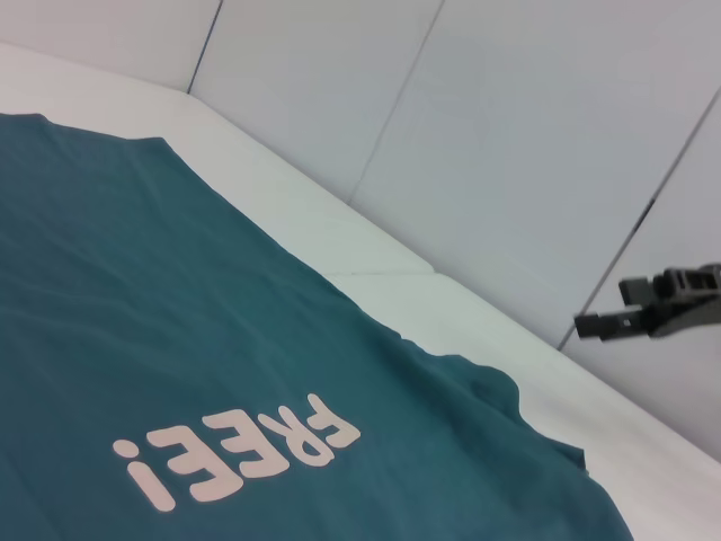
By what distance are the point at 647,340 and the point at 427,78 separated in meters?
0.439

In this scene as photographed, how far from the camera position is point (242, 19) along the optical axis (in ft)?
3.599

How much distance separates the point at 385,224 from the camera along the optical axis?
993mm

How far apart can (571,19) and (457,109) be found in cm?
17.2

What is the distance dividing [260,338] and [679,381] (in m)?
0.534

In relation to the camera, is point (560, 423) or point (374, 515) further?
point (560, 423)

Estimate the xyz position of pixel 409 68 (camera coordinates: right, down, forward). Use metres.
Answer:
(0.078, -0.285, 0.947)

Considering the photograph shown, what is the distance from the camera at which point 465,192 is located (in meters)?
0.920

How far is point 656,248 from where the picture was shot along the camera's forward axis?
80.0 cm

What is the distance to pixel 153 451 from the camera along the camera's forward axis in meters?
0.355

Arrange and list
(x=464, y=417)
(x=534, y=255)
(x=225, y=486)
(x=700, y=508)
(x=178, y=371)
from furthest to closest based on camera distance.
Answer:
(x=534, y=255) > (x=700, y=508) > (x=464, y=417) > (x=178, y=371) > (x=225, y=486)

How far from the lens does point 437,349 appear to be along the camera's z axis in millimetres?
670

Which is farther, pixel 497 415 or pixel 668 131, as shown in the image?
pixel 668 131

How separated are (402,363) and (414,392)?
0.117 ft

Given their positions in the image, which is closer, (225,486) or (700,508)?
(225,486)

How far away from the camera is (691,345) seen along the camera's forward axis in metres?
0.789

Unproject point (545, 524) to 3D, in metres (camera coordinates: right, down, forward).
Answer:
(0.127, 0.164, 0.456)

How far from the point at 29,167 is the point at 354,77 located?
52.8 cm

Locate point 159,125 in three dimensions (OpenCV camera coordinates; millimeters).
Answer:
(-255, -197, 909)

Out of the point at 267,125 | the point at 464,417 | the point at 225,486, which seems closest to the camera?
the point at 225,486

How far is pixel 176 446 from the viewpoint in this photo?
365 mm

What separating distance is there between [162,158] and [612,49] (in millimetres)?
530

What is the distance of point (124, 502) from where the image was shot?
0.315 metres
